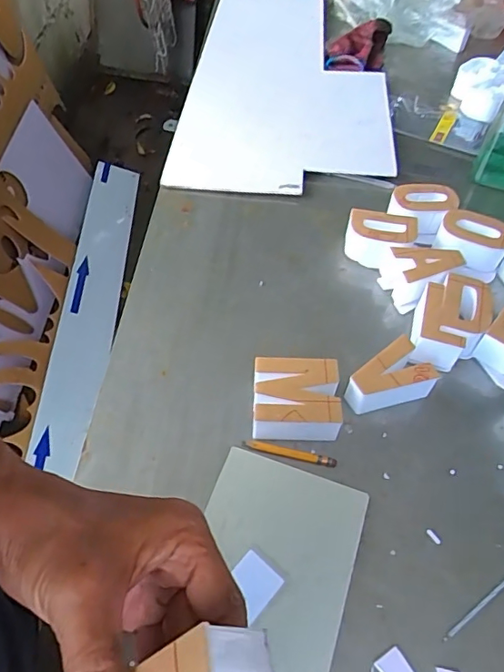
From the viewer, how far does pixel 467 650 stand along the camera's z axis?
1.345 feet

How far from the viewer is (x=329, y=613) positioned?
0.419 metres

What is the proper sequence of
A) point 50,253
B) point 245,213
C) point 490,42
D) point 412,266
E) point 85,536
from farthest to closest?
point 50,253, point 490,42, point 245,213, point 412,266, point 85,536

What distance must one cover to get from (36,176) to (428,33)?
3.739 feet

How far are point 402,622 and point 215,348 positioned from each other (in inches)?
12.55

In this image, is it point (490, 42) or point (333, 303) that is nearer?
point (333, 303)

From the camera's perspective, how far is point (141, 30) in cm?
195.3

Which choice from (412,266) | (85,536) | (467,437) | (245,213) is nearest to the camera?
(85,536)

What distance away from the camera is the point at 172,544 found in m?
0.233

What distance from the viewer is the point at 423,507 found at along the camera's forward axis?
47.7cm

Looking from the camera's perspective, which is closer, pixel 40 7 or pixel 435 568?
pixel 435 568

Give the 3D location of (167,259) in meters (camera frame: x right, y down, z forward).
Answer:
(-0.107, -0.096, 0.651)

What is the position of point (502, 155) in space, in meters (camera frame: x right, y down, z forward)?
(0.359, -0.259, 0.736)

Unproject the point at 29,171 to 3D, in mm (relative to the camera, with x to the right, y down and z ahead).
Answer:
(-668, -493, 1541)

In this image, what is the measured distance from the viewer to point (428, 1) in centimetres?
99.6

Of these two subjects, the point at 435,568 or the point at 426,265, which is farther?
the point at 426,265

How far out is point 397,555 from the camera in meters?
0.453

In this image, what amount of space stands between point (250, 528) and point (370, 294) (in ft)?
1.070

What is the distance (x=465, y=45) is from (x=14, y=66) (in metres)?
1.267

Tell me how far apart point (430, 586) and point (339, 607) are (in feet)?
0.272

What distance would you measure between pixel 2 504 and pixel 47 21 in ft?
6.730

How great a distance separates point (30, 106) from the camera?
1566 millimetres

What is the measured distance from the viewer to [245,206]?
28.08 inches
